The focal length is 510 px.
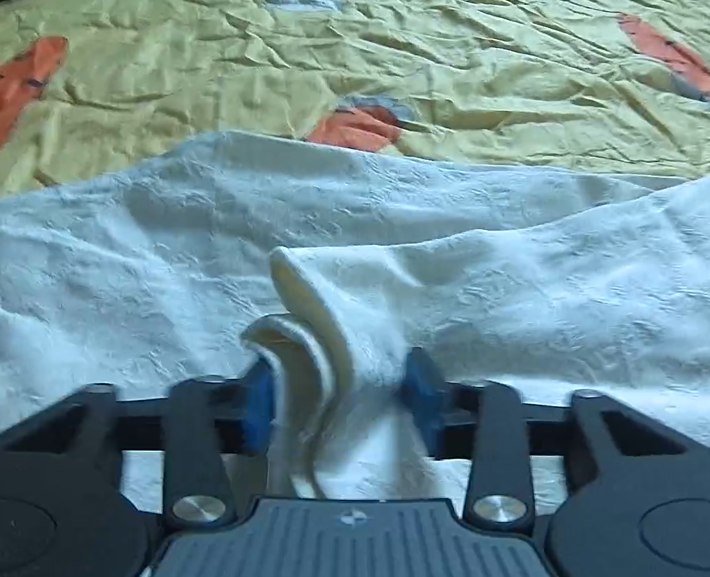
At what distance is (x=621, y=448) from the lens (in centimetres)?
7.9

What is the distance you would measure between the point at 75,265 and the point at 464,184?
15.9cm

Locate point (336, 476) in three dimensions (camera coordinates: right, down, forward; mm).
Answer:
(-5, 49, 127)

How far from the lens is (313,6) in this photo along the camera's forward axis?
0.395 m

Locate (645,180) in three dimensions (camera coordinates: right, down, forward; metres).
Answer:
(0.134, -0.047, 0.205)

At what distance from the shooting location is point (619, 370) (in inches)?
5.88

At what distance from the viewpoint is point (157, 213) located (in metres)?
0.198

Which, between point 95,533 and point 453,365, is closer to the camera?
point 95,533

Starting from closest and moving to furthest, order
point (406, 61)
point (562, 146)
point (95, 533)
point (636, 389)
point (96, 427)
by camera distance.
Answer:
1. point (95, 533)
2. point (96, 427)
3. point (636, 389)
4. point (562, 146)
5. point (406, 61)

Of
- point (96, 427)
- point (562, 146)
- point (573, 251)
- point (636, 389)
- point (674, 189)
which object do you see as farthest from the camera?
point (562, 146)

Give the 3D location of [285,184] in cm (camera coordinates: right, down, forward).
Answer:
(-2.9, -4.3, 20.7)

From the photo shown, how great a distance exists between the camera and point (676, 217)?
0.627 feet

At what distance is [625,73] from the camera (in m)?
0.330

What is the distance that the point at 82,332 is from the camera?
0.529 ft

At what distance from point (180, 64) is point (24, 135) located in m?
0.121

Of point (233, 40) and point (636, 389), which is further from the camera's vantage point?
point (233, 40)

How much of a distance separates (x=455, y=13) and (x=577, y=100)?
15.1 centimetres

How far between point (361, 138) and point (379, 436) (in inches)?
6.60

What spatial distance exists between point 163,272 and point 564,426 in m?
0.149

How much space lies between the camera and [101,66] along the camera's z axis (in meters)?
0.313

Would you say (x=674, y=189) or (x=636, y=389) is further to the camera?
(x=674, y=189)

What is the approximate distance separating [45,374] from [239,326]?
7.1 centimetres

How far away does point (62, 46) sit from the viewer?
0.340m
